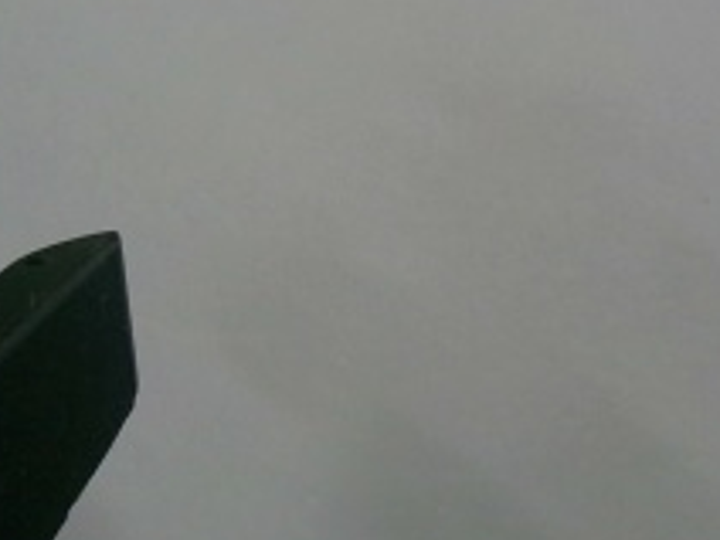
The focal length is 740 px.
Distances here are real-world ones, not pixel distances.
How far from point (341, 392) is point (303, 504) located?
2.8cm

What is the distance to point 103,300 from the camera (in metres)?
0.085

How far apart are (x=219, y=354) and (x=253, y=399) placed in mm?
16

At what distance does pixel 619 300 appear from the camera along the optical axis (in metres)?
0.192

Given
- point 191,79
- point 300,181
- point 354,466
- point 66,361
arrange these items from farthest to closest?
1. point 191,79
2. point 300,181
3. point 354,466
4. point 66,361

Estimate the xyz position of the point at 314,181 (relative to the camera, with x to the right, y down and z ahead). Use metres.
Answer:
(-0.013, -0.027, 0.222)

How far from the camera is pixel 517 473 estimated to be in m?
0.175

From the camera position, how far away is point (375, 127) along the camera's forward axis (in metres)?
0.229

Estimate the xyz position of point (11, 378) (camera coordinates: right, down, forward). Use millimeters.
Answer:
(-32, 10, 69)

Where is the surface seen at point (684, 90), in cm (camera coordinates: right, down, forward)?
(10.1, -5.6, 22.1)

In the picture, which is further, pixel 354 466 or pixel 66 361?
pixel 354 466

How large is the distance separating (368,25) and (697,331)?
0.146 meters

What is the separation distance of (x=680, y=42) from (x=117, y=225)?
0.186 meters

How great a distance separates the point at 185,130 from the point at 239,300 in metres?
0.066

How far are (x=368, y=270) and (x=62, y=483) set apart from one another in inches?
5.28

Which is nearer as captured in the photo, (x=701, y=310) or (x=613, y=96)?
(x=701, y=310)

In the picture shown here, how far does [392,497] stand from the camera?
0.176m

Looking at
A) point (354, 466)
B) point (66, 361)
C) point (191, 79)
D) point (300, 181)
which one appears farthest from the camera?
point (191, 79)

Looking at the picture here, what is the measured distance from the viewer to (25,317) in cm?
7.3

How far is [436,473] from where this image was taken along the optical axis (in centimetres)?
17.7

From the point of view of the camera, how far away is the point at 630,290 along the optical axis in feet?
0.632

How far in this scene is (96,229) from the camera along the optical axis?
8.83 inches

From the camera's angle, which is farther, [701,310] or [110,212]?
[110,212]
